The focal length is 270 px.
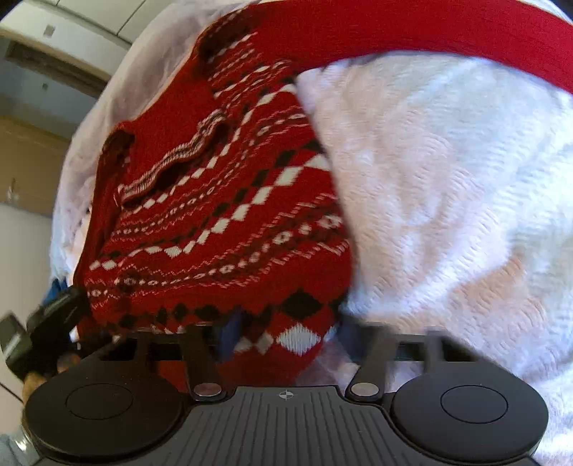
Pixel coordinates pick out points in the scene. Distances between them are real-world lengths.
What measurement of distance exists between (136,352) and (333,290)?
0.116 meters

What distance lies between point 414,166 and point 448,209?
0.130 feet

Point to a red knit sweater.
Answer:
[222, 222]

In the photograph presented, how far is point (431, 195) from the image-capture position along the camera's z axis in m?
0.155

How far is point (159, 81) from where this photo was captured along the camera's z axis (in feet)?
1.408

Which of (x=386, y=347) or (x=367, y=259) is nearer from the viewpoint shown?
(x=386, y=347)

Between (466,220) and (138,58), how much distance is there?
67.0cm

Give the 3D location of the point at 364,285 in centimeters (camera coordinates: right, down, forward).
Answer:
(5.0, 2.4, 16.7)

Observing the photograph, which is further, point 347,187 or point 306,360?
point 347,187

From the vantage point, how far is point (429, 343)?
77 mm

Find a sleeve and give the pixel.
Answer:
[429,32]

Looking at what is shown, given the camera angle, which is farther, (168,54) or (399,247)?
(168,54)

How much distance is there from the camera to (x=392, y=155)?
17.5cm

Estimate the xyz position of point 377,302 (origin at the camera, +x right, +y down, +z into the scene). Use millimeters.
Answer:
(57, 33, 160)

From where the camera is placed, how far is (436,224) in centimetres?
15.0

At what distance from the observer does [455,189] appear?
0.478ft

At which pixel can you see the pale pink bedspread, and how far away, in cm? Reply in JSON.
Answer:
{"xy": [447, 200], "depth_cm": 14.8}

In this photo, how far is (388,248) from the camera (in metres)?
0.162

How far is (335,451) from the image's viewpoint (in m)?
0.039

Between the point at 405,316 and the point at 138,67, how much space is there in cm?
64.3
